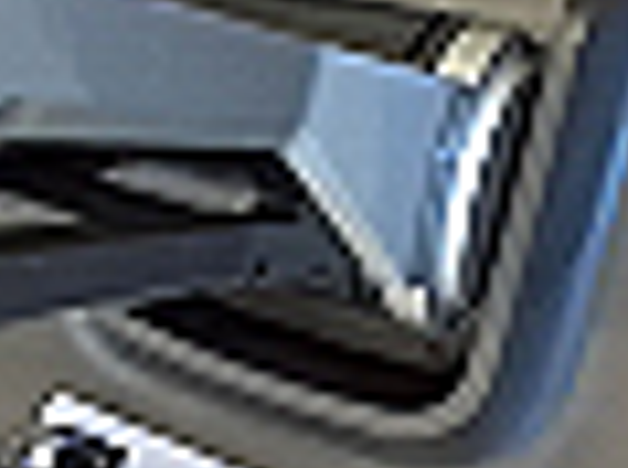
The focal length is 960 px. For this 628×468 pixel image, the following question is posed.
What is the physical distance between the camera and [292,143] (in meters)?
0.268

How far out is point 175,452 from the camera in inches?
18.78

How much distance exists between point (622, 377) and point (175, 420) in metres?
0.215

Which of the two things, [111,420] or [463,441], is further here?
[111,420]

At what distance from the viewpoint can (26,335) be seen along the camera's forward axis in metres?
0.514

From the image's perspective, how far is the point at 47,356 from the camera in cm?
51.2

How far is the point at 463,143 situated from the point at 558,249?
2.57 inches

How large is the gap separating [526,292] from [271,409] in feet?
0.456

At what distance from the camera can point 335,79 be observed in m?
0.285

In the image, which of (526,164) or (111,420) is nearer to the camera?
(526,164)

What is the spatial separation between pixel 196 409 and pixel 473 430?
143 mm

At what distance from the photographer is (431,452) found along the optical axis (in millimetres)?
405

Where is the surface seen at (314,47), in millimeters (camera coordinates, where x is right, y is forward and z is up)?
(0, 266, 52)

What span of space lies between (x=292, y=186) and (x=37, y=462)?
277 millimetres

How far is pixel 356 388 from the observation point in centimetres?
42.1

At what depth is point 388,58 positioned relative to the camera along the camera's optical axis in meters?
0.353

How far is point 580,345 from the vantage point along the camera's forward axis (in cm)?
37.7

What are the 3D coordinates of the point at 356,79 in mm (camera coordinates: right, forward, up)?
(13, 292, 47)

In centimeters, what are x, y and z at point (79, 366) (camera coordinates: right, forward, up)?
(-12.0, 50.2, -6.8)

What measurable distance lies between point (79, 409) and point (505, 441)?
0.226 metres
